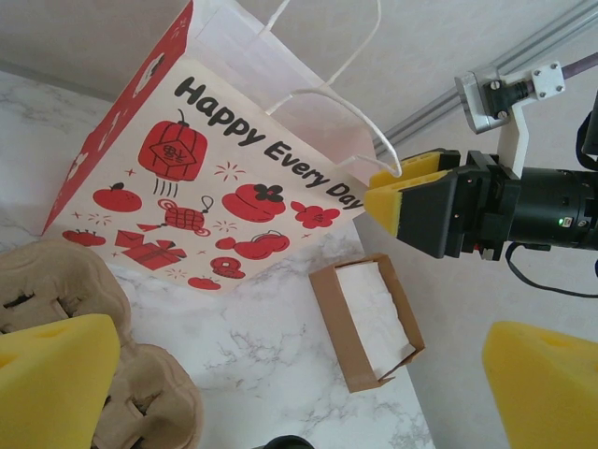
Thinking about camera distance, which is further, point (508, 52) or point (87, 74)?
point (508, 52)

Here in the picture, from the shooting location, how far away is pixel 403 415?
66.4cm

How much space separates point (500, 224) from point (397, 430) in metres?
0.535

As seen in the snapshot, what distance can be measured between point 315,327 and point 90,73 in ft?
1.600

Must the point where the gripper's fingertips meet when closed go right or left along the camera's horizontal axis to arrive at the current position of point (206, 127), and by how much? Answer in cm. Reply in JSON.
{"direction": "left", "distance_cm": 6.5}

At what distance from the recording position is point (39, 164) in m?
0.389

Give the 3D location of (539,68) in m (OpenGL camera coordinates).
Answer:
(0.147, 0.094, -0.220)

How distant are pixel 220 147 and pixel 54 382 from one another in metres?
0.215

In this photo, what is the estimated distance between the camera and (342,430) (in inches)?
21.23

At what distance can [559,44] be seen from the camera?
0.657 metres

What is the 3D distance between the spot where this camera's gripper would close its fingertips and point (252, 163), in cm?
20.6

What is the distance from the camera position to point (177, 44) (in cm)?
23.1

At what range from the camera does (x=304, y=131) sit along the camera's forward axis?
38.0 cm

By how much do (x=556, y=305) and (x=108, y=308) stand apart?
27.85 inches

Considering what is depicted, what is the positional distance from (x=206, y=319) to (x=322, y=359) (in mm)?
217

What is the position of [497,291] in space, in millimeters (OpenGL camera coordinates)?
(388, -133, -705)

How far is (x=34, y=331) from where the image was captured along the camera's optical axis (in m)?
0.080

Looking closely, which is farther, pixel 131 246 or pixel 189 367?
pixel 189 367

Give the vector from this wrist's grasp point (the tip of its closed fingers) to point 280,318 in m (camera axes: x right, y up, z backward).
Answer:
(-0.026, -0.113, -0.453)

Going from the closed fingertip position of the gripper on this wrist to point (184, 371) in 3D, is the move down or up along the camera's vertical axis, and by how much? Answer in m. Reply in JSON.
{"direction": "down", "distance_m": 0.105}

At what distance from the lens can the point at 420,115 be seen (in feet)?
2.630

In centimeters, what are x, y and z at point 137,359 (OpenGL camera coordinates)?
(-13.7, -11.7, -31.1)

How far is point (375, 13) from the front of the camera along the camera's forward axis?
1.672 feet

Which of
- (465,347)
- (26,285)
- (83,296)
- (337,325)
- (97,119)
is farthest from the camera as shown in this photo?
(465,347)

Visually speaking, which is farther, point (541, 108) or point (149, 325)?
point (541, 108)

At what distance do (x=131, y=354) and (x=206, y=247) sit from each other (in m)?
0.123

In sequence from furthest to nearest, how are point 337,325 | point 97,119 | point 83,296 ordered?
1. point 337,325
2. point 97,119
3. point 83,296
